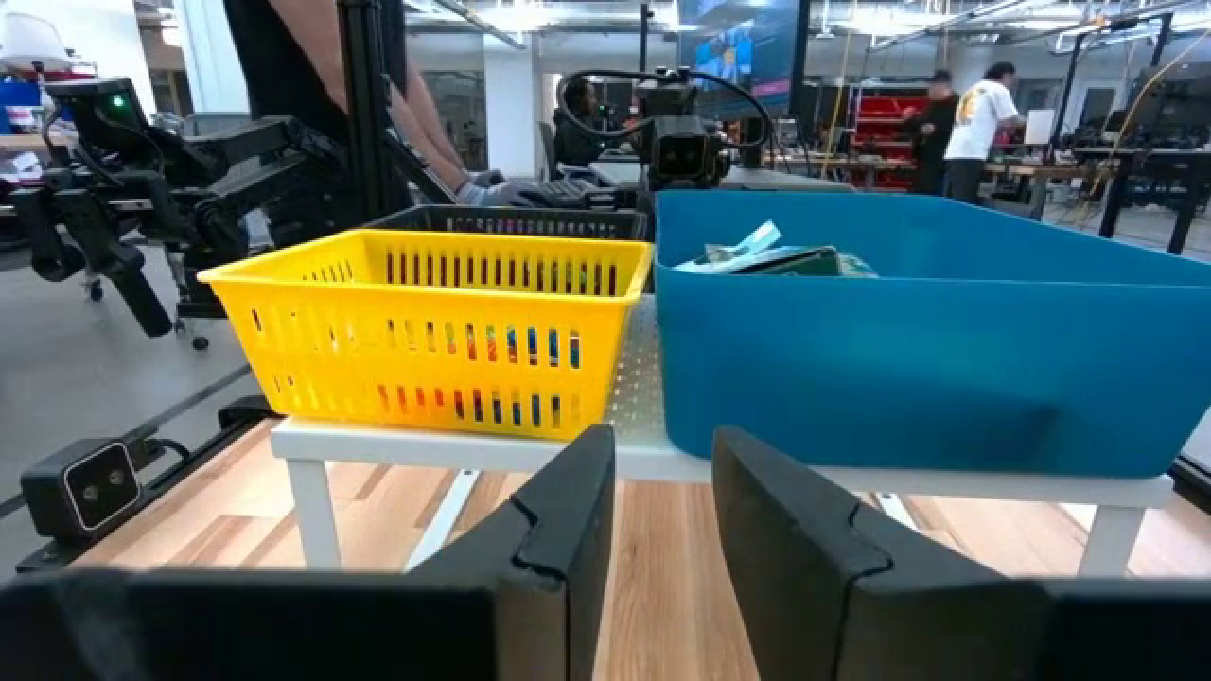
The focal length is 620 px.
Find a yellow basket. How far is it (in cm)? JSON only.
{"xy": [436, 330], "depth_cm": 21.0}
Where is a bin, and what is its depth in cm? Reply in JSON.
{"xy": [1011, 358], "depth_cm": 18.6}
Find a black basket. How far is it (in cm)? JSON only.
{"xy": [430, 218], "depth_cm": 43.5}
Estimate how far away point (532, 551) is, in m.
0.063
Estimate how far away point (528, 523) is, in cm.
7.0
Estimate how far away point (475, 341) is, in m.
0.211
